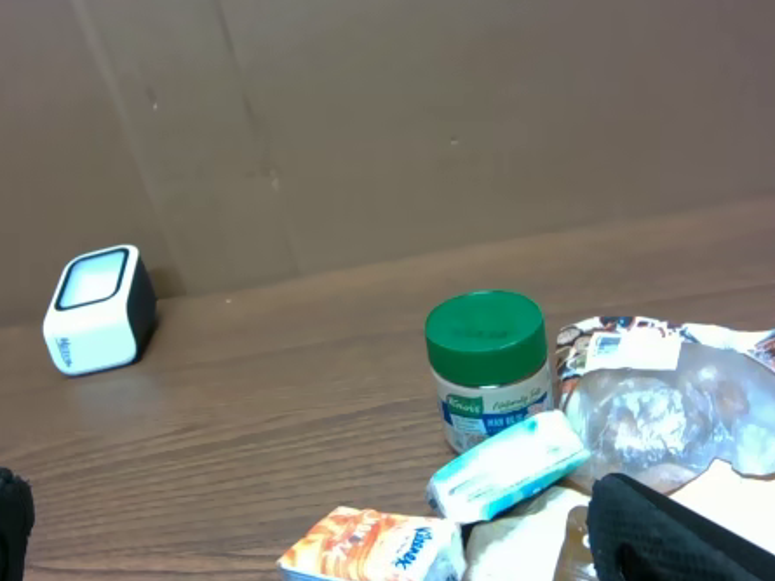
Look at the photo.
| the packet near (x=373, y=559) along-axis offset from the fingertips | 0.102 metres. |
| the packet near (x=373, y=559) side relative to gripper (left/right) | Right. |
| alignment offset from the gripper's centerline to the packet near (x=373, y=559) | Right: 0.022 metres; down: 0.134 metres. |
